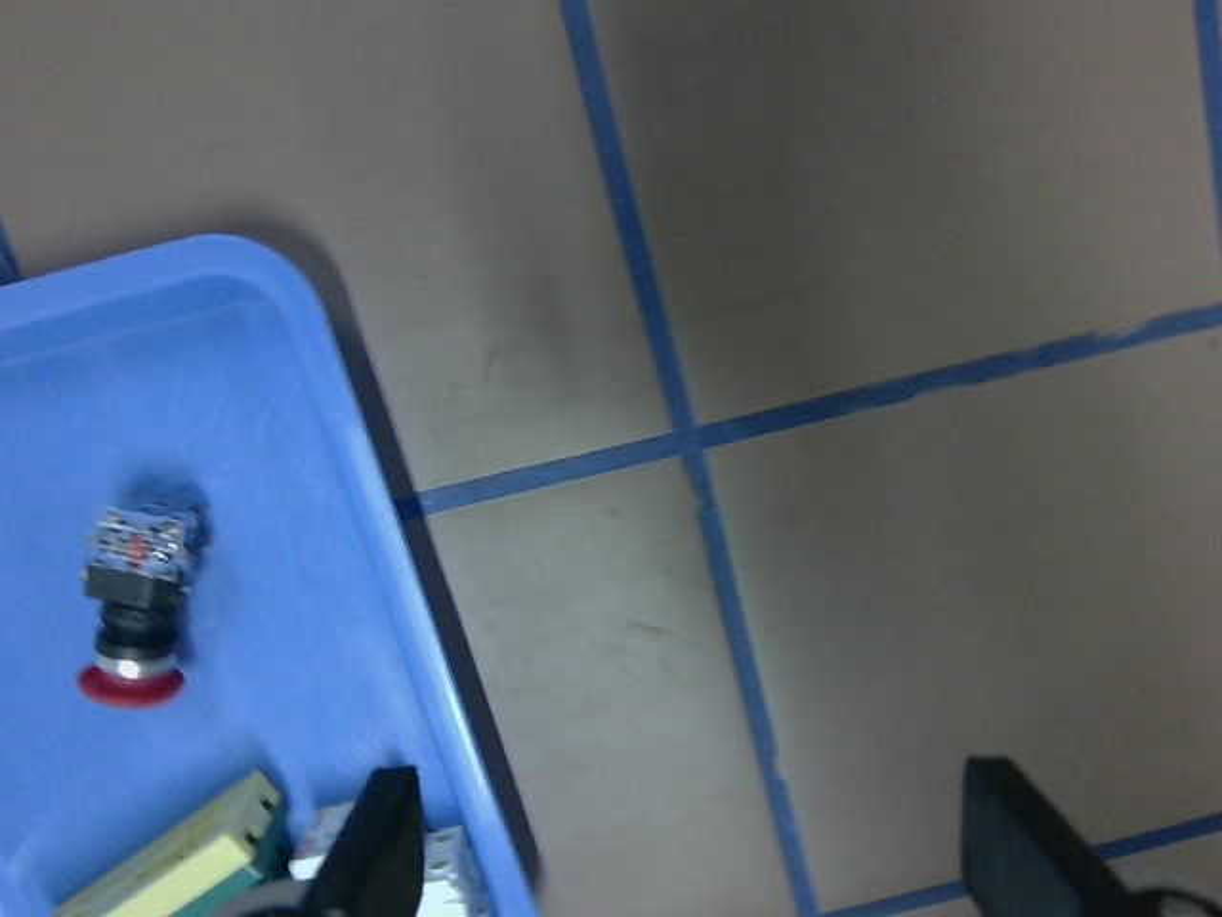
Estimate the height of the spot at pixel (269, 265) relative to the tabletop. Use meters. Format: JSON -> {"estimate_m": 0.025}
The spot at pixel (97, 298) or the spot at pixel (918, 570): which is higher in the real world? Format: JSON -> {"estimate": "spot at pixel (97, 298)"}
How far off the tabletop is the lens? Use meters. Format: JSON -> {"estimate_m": 0.348}
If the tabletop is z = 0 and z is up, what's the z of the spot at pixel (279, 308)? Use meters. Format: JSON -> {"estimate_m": 0.019}
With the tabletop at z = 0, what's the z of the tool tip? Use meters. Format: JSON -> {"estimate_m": 0.204}
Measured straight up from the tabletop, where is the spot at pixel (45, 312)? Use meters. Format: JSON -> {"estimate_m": 0.027}
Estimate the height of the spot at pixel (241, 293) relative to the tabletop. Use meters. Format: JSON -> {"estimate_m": 0.016}
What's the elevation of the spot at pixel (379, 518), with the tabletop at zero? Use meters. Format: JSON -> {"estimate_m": 0.017}
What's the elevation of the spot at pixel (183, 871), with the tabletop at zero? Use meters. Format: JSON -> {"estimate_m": 0.032}
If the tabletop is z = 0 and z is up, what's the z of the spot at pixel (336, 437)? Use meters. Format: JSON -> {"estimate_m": 0.019}
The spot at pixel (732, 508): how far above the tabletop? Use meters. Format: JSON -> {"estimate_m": 0.000}
